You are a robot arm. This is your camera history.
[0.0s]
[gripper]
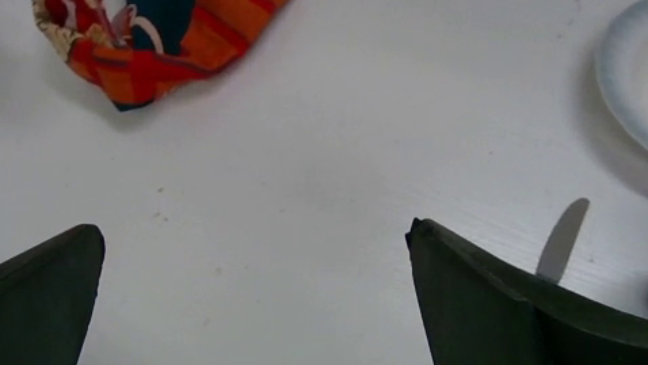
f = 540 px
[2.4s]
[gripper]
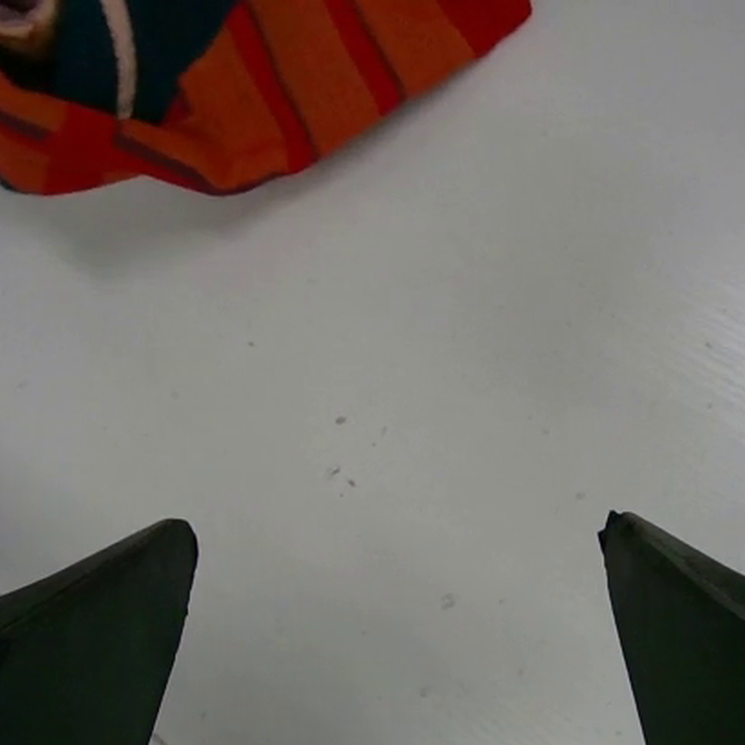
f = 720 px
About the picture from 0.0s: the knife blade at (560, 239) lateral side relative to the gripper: right
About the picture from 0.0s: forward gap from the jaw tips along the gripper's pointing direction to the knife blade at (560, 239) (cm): 15.9
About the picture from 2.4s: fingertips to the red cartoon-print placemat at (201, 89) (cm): 29.5
